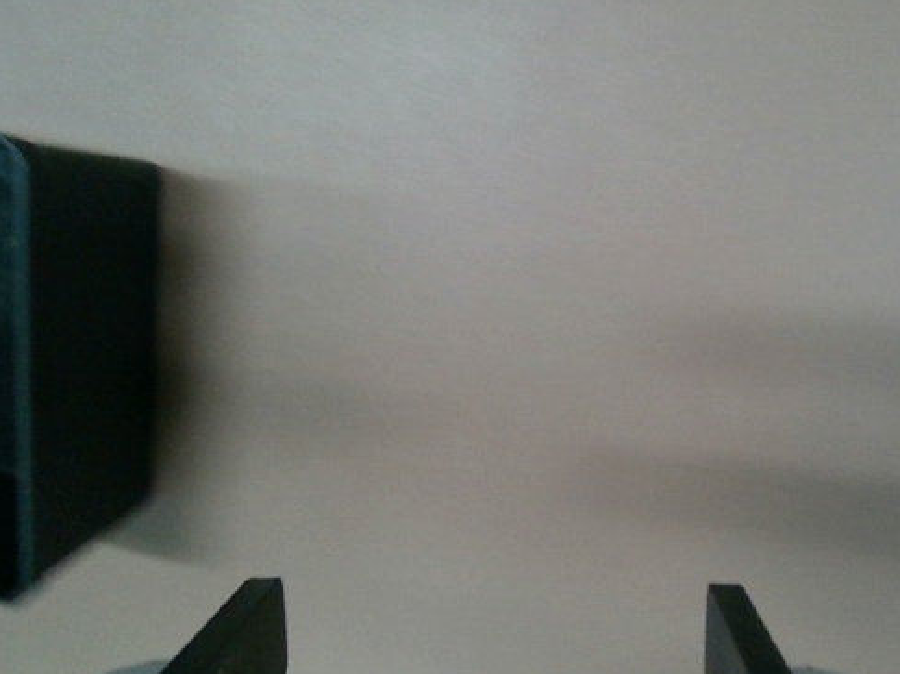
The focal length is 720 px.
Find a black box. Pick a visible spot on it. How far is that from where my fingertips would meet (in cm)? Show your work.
Where the fingertips would meet: at (503, 600), depth ≈ 16.4 cm
Black box: at (54, 224), depth ≈ 33.5 cm
Forward = object depth - fingertip depth = 33.5 - 16.4 = 17.1 cm
Right of the fingertips ≈ -22.3 cm
Down from the fingertips ≈ -11.4 cm
Straight-line distance = √(forward² + right² + down²) = √(17.1² + (-22.3)² + (-11.4)²) = 30.3 cm
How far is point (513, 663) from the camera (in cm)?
43.0
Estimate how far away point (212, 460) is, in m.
0.443
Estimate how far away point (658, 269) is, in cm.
37.1
